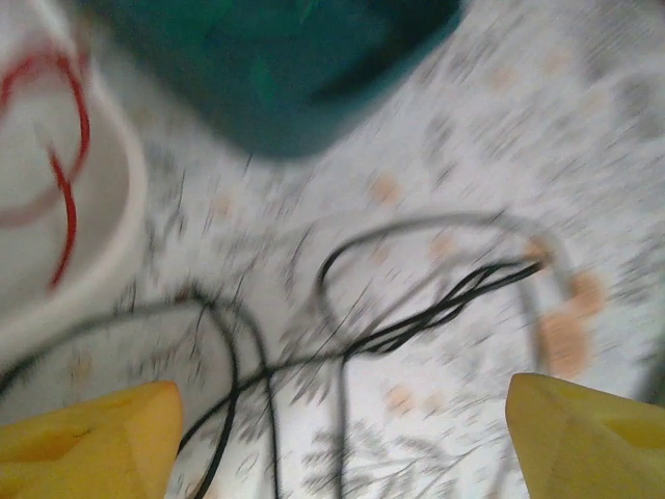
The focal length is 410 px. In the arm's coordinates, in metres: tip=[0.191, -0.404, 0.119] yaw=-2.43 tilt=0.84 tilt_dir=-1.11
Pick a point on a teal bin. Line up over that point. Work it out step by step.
Teal bin: pixel (283, 75)
Spot straight below the gripper: (284, 399)
Error right in the image ≈ -0.007 m
Error up in the image ≈ 0.183 m
Image right, in the arm's axes = (cos(yaw), sin(yaw)) = (cos(-2.43), sin(-2.43)) = (-0.757, -0.653)
Image up, in the arm's axes = (-sin(yaw), cos(yaw)) = (0.653, -0.757)
Move = error right × image right + error up × image up = -0.007 × (-0.757, -0.653) + 0.183 × (0.653, -0.757) = (0.125, -0.134) m
Goal = tip + move = (0.191, -0.404) + (0.125, -0.134) = (0.316, -0.538) m
Distance to move = √(0.125² + (-0.134)²) = 0.183 m
Lined up to begin with (within 0.02 m)? 0.183 ≥ 0.02, so no
